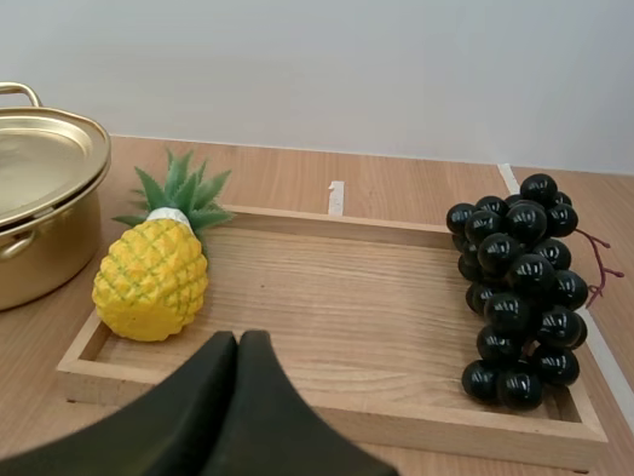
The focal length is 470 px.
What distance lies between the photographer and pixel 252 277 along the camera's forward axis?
1.024 ft

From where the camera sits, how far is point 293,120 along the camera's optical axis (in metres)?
0.467

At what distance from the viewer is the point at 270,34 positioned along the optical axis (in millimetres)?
417

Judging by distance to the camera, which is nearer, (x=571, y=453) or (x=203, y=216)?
(x=571, y=453)

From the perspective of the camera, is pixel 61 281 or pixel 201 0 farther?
pixel 201 0

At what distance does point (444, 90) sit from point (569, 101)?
0.375 feet

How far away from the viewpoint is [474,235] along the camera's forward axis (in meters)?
0.266

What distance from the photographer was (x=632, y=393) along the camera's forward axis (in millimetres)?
269

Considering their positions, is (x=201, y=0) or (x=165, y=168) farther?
(x=165, y=168)

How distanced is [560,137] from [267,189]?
0.288 metres

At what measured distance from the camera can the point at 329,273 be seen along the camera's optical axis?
32.1 centimetres

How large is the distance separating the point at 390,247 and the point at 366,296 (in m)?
0.056

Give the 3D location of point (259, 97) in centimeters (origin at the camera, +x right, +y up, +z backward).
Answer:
(-5.7, 13.8, -45.6)

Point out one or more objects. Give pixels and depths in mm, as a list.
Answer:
- grapes (520,287): 228 mm

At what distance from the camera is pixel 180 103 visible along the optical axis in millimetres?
465

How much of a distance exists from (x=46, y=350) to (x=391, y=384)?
19.7 cm

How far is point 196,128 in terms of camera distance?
1.577ft

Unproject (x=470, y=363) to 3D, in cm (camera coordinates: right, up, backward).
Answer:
(7.9, -6.5, -24.7)
